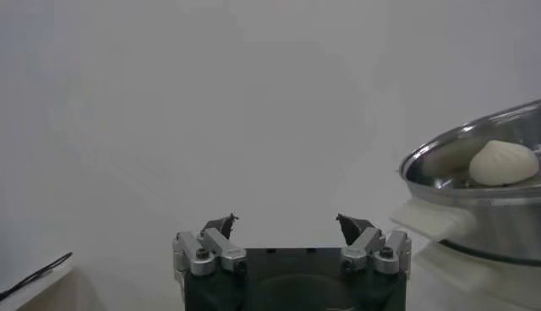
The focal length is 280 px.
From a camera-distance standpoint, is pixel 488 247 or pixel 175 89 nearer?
pixel 488 247

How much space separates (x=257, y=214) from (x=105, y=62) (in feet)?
1.49

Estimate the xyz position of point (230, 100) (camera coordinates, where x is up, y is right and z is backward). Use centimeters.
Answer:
(12.0, -9.0, -60.0)

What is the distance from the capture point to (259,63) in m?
0.60

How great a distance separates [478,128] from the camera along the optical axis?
427 mm

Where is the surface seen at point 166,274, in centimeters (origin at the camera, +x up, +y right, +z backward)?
(-27.0, -24.3, -63.5)

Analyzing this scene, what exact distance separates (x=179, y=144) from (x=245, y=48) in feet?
0.82

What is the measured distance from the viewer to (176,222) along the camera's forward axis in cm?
62.2

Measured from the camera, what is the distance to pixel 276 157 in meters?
0.63

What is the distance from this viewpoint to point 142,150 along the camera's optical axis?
0.59m

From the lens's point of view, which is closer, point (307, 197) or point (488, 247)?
point (488, 247)

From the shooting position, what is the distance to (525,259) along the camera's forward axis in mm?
231

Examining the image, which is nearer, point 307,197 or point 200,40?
point 200,40

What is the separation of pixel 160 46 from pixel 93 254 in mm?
476

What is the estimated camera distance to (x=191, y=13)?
1.873 ft

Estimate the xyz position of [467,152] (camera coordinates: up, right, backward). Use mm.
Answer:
(6, 302, -426)

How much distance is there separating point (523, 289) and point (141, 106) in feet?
2.10

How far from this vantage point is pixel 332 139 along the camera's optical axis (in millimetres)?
636

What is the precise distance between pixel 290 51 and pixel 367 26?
0.18 metres

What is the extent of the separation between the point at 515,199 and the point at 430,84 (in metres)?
0.49

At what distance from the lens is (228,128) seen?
1.991ft
